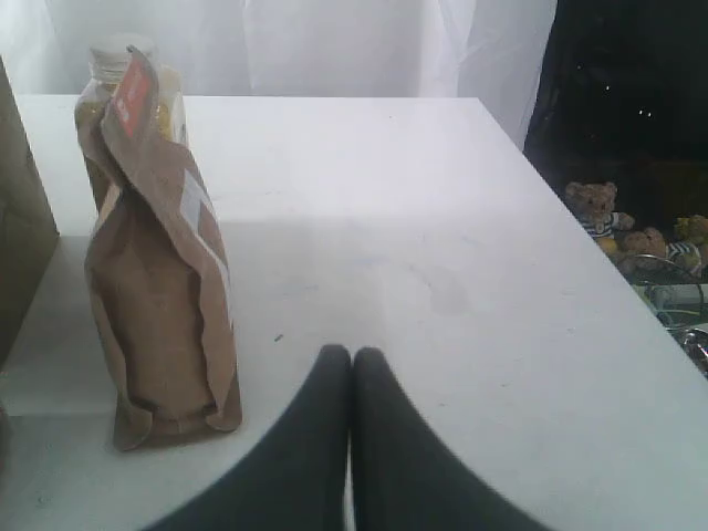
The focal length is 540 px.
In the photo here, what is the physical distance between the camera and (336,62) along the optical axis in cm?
77.5

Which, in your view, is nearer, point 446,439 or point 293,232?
point 446,439

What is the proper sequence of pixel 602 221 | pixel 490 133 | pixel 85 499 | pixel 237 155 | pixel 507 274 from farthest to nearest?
pixel 602 221 > pixel 490 133 > pixel 237 155 > pixel 507 274 > pixel 85 499

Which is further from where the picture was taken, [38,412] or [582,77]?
[582,77]

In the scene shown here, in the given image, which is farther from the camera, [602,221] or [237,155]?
[602,221]

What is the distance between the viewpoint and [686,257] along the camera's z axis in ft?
4.82

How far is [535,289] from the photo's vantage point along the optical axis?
1.318 feet

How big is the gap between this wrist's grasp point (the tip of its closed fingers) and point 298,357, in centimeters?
22.2

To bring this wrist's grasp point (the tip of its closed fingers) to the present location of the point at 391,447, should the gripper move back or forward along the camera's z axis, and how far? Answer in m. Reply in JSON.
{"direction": "back", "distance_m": 0.042}

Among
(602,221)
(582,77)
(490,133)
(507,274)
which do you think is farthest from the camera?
(582,77)

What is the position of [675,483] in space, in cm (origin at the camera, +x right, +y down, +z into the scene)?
(16.2, 12.1, 27.6)

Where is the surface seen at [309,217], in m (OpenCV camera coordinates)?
(-0.038, -0.022, 0.470)

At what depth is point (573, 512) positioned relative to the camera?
26.2 centimetres

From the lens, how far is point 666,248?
1491 mm

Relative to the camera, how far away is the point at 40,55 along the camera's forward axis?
0.73m

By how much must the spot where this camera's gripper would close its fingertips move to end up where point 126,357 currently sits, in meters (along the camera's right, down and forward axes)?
(-0.100, 0.019, 0.124)

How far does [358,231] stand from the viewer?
1.490ft

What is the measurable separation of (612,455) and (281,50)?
651 mm

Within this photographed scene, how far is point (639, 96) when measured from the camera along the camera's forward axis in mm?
1984

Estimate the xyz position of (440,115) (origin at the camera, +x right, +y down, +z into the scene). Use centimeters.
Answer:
(10.8, -15.7, 67.5)

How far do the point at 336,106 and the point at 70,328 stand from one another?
0.43m

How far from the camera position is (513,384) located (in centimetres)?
32.6

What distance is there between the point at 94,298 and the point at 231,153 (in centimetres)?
36.6

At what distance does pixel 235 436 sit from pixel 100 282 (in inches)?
4.73

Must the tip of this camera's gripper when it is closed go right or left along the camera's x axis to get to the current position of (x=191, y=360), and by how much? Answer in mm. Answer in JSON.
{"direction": "left", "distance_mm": 74}

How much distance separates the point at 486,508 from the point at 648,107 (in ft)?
7.53

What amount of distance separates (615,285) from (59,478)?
37.5cm
